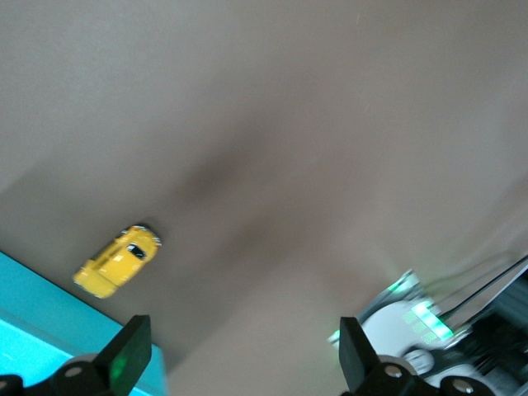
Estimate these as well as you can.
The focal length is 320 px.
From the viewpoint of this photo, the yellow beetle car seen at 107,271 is 38 centimeters away.
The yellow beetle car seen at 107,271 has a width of 5 centimeters.
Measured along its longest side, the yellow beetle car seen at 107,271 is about 10 centimeters.
